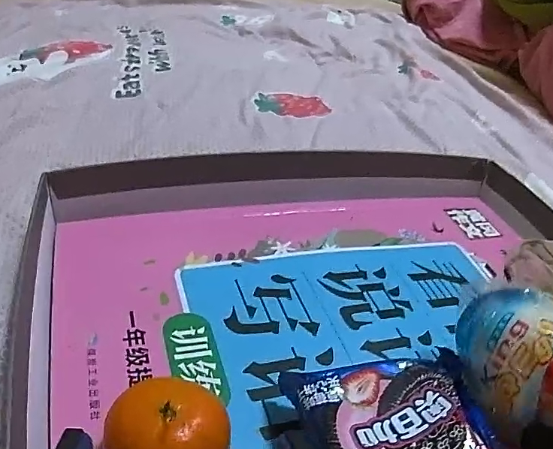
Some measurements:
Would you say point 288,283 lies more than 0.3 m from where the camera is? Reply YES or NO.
NO
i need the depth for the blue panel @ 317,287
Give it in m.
0.214
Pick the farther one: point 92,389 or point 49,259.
point 49,259
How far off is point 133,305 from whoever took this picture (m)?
0.189
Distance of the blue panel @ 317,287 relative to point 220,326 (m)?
0.052
